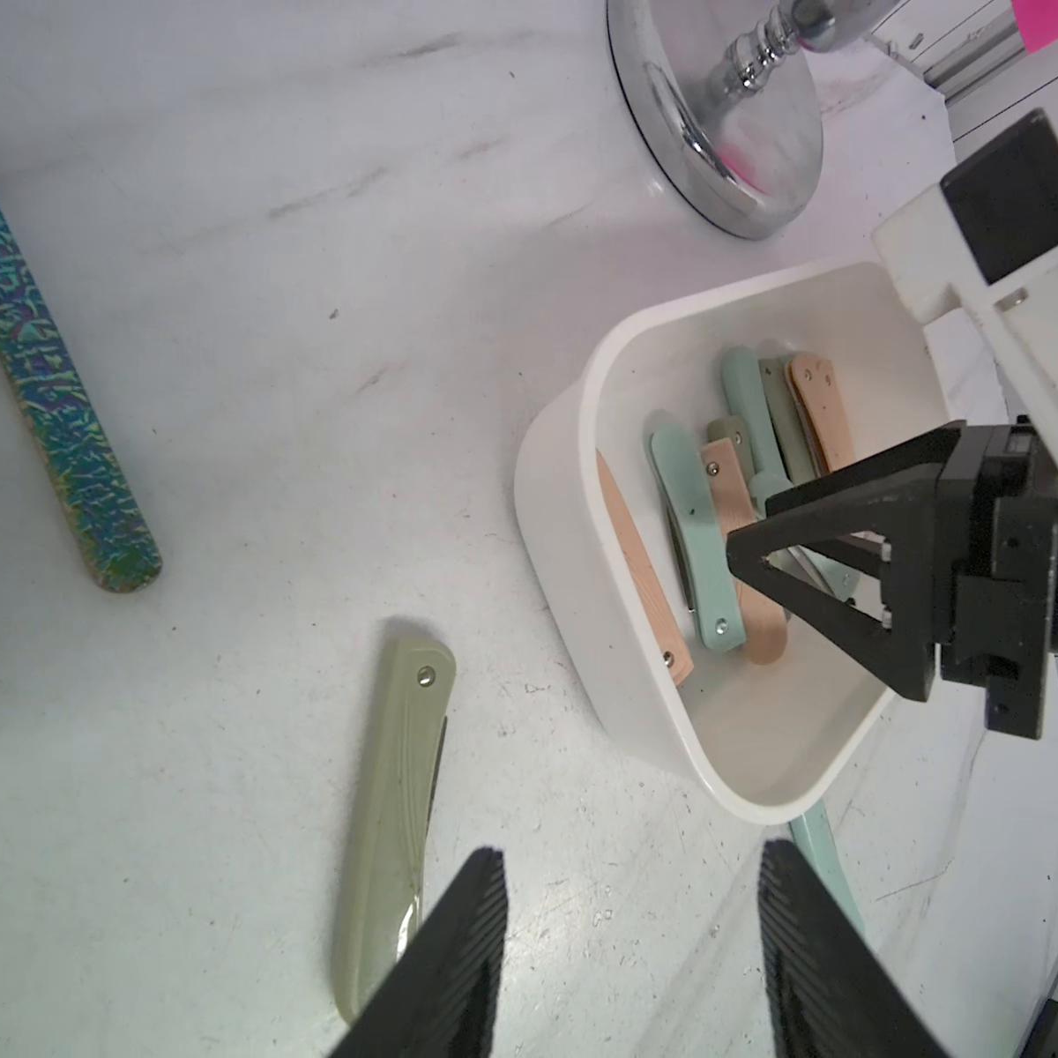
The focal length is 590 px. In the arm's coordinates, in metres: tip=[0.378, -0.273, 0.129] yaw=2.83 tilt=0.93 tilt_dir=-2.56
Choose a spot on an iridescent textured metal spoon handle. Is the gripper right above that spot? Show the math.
Iridescent textured metal spoon handle: pixel (28, 320)
Spot straight below the gripper: (611, 868)
Offset right in the picture ≈ -0.090 m
Offset up in the picture ≈ 0.103 m
Picture right, in the arm's axes = (cos(yaw), sin(yaw)) = (cos(2.83), sin(2.83)) = (-0.952, 0.307)
Picture up, in the arm's axes = (-sin(yaw), cos(yaw)) = (-0.307, -0.952)
Move = offset right * picture right + offset up * picture up = -0.090 * (-0.952, 0.307) + 0.103 * (-0.307, -0.952) = (0.054, -0.126) m
Target = tip + move = (0.378, -0.273) + (0.054, -0.126) = (0.432, -0.399) m
Length of the move = sqrt(0.054^2 + (-0.126)^2) = 0.137 m
Lined up (within 0.02 m)? 0.137 >= 0.02, so no
